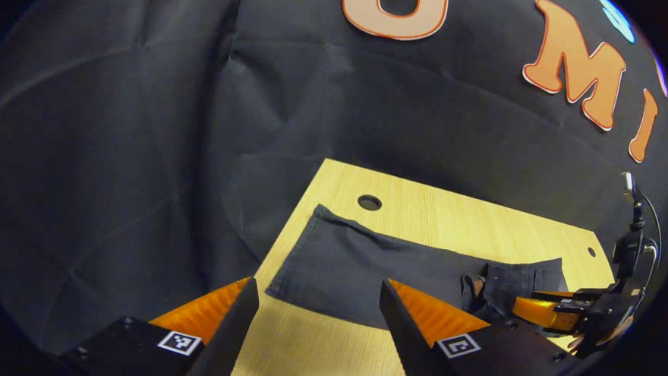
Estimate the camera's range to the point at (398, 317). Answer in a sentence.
It's roughly 10.6 cm from the lens.
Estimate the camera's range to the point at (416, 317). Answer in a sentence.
It's roughly 9.7 cm from the lens.
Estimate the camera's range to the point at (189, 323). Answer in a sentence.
It's roughly 7.8 cm from the lens.
